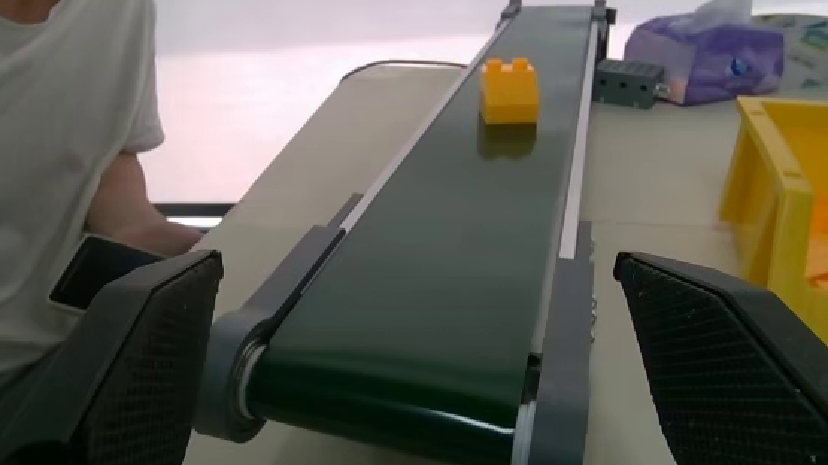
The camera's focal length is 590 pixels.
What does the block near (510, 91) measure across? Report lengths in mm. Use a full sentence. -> To grasp the block near (510, 91), the gripper must open about 32 mm.
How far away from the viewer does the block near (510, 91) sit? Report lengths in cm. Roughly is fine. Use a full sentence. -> The block near (510, 91) lies at roughly 34 cm from the camera.
